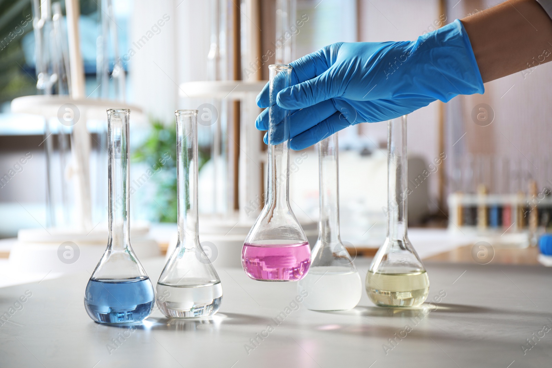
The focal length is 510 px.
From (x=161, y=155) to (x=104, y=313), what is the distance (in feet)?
11.9

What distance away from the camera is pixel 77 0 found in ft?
4.80

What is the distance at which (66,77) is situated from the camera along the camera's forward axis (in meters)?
1.64

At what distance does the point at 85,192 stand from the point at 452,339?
1.16 meters

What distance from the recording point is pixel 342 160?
2.46m

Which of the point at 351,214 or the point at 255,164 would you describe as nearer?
the point at 255,164

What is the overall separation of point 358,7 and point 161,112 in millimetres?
1916

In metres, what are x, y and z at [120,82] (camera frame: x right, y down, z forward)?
(-0.50, -0.32, 1.62)

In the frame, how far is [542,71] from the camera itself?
271cm

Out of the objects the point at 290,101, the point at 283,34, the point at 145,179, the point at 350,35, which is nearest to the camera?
the point at 290,101

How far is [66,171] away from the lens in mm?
1445

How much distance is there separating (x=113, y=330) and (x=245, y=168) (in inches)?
34.0

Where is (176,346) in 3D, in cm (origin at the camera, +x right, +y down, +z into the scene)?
(-10, 16, 51)

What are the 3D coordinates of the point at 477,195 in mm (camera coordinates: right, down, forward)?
(948, 52, 2383)

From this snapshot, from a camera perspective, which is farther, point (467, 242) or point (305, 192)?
point (305, 192)

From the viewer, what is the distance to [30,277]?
1.16 m

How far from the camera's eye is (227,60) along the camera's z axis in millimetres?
1620

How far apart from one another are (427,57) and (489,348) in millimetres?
485

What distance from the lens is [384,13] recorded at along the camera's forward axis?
308 cm

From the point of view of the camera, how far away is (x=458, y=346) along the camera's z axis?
51cm

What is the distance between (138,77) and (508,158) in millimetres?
2977

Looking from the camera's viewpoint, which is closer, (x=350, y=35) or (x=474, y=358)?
(x=474, y=358)

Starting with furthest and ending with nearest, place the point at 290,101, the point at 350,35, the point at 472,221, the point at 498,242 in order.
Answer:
1. the point at 350,35
2. the point at 472,221
3. the point at 498,242
4. the point at 290,101
